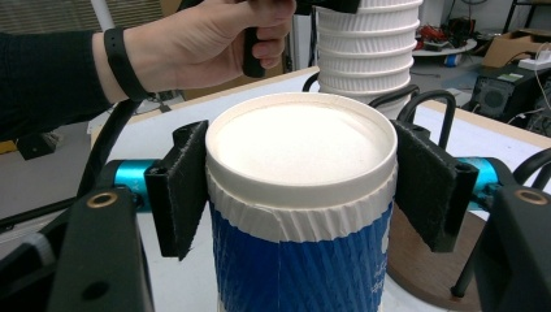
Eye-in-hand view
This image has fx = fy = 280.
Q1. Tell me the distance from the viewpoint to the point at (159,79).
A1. Approx. 247 millimetres

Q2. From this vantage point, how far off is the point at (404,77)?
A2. Approx. 224 millimetres

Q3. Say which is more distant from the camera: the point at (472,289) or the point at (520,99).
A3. The point at (520,99)

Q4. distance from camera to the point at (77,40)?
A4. Approx. 234 millimetres

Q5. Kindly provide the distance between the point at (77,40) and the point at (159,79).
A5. Approx. 71 millimetres

